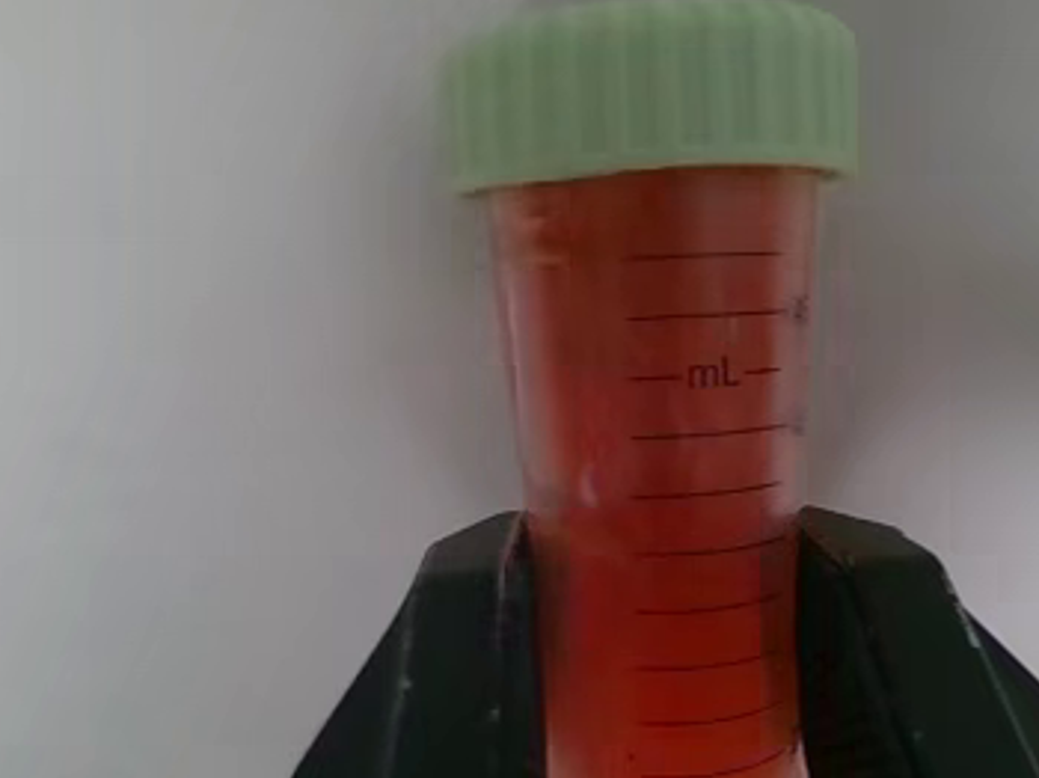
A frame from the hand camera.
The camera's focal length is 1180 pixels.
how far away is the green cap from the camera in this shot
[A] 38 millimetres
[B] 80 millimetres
B
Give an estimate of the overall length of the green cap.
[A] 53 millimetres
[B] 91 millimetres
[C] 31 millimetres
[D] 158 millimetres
C
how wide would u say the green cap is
11 millimetres
